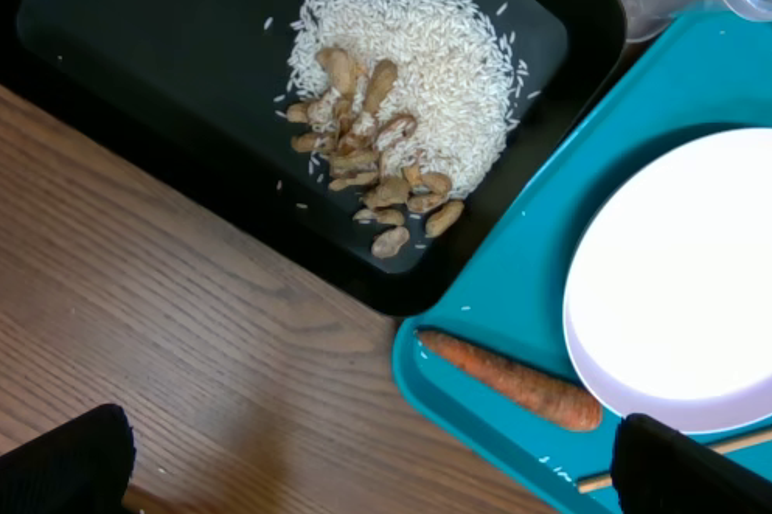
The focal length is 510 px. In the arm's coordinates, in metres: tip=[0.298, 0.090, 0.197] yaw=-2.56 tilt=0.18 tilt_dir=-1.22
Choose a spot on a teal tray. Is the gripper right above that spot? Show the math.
Teal tray: pixel (730, 73)
Where the gripper would land: (359, 217)
Offset right in the image ≈ 0.201 m
Offset up in the image ≈ 0.081 m
Image right, in the arm's axes = (cos(yaw), sin(yaw)) = (cos(-2.56), sin(-2.56)) = (-0.836, -0.549)
Image up, in the arm's axes = (-sin(yaw), cos(yaw)) = (0.549, -0.836)
Move = offset right × image right + offset up × image up = 0.201 × (-0.836, -0.549) + 0.081 × (0.549, -0.836) = (-0.124, -0.178) m
Target = tip + move = (0.298, 0.090) + (-0.124, -0.178) = (0.174, -0.088) m
Distance to move = √((-0.124)² + (-0.178)²) = 0.217 m
Lined up (within 0.02 m)? 0.217 ≥ 0.02, so no
